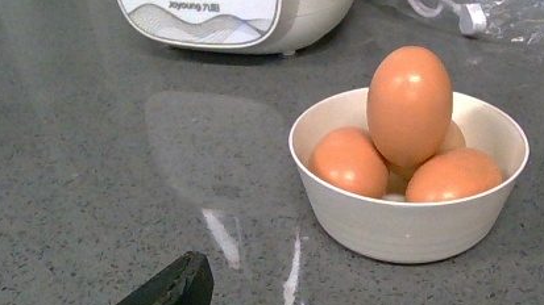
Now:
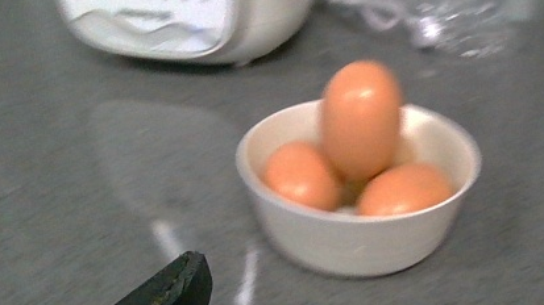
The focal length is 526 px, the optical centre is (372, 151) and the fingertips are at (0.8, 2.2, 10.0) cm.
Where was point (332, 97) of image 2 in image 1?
[379, 83]
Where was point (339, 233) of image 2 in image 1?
[387, 219]
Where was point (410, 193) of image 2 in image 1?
[459, 180]
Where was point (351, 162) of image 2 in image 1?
[398, 148]
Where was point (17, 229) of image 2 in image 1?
[80, 213]
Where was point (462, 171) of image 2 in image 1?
[513, 158]
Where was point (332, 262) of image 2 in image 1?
[381, 248]
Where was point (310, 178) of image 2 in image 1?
[358, 164]
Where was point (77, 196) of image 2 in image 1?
[133, 183]
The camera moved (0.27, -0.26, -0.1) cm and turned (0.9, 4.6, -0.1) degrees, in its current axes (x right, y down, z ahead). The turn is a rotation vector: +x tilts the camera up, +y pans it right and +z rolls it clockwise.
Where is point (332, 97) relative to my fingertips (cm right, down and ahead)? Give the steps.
In image 1: (379, 83)
Lens distortion: small
Without the rotation = (379, 83) rotated by (-0.9, -4.6, 0.1) degrees = (337, 91)
Disparity in y = 91 − 97 = -6 px, too small to triangulate
Depth by eye ≈ 25.6 cm
Right of the camera = (x − centre x) × depth ÷ focal length = (332 − 372) × 25.6 ÷ 526 = -1.9 cm
Down from the camera = (y − centre y) × depth ÷ focal length = (97 − 151) × 25.6 ÷ 526 = -2.6 cm
From the fingertips = (right, down, depth) − fingertips = (-1.9, -2.6, 25.6) − (0.8, 2.2, 10.0) = (-2.7, -4.8, 15.6) cm
Between the fingers? no
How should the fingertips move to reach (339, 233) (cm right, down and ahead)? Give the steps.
In image 1: (387, 219)
Lens distortion: small
Without the rotation = (387, 219) rotated by (-0.9, -4.6, 0.1) degrees = (345, 227)
Disparity in x = 345 − 339 = 6 px, too small to triangulate
Depth by eye ≈ 22.5 cm
Right of the camera = (x − centre x) × depth ÷ focal length = (339 − 372) × 22.5 ÷ 526 = -1.4 cm
Down from the camera = (y − centre y) × depth ÷ focal length = (233 − 151) × 22.5 ÷ 526 = 3.5 cm
From the fingertips = (right, down, depth) − fingertips = (-1.4, 3.5, 22.5) − (0.8, 2.2, 10.0) = (-2.2, 1.3, 12.5) cm
Between the fingers? no
